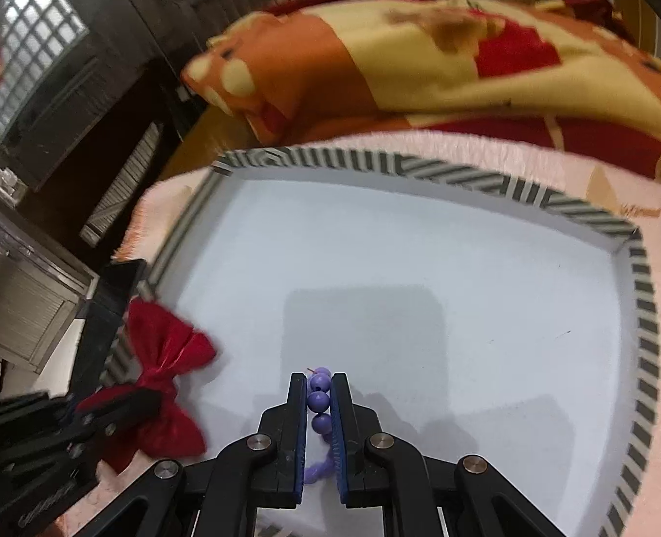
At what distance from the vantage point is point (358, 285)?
0.185m

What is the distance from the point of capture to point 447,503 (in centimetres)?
5.5

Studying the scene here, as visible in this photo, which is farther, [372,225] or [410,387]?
[372,225]

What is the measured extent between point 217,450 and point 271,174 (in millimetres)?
208

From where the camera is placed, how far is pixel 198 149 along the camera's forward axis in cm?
35.8

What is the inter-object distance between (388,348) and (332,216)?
0.104 m

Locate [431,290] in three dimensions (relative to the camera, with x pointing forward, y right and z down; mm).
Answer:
(172, 61, 12)

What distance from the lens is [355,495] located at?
0.187ft

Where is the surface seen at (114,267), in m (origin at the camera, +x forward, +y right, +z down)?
(0.251, -0.221, -0.008)

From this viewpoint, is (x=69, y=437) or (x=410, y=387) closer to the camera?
(x=69, y=437)

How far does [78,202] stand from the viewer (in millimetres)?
280

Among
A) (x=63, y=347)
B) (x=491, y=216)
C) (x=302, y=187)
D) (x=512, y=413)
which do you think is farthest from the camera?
(x=63, y=347)

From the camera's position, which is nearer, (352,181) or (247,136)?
(352,181)

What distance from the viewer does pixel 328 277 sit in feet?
0.632

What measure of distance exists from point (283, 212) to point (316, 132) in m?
0.085

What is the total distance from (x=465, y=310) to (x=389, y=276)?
51 mm

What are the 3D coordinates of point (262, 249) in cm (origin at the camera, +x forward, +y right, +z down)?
(21.8, -5.0, -1.5)

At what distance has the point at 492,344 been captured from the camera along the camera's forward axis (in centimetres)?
14.7

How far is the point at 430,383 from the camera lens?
0.145 m

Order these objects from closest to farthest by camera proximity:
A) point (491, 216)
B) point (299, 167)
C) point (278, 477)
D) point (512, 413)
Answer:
point (278, 477) → point (512, 413) → point (491, 216) → point (299, 167)

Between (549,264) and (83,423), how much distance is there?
277 millimetres

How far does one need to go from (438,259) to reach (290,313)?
10.0 centimetres

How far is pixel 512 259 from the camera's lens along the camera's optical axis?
16.9 centimetres
